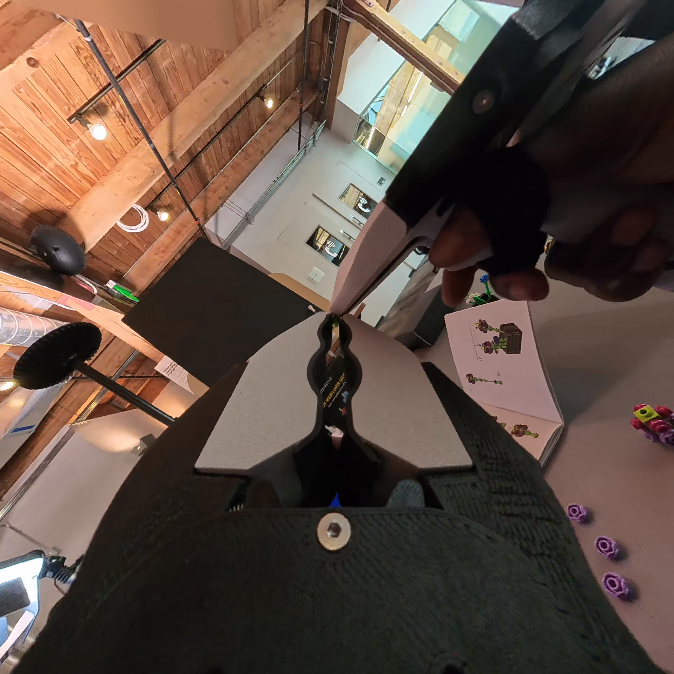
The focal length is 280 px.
1. How far from the camera would you say the spot at (66, 622) is?
1.7 inches.
2. distance from camera to the spot at (271, 269)?
195.6 inches.
3. I need the actual distance from the spot at (395, 354) to the spot at (431, 93), not the on-screen one.
243.7 inches.
4. How far off is the spot at (339, 401) from whoever took this picture?
19.9 inches.
5. the spot at (395, 354) or the spot at (431, 93) nearer to camera
The spot at (395, 354).
6. Who's farther from the camera here, the spot at (20, 305) or the spot at (522, 272)?
The spot at (20, 305).
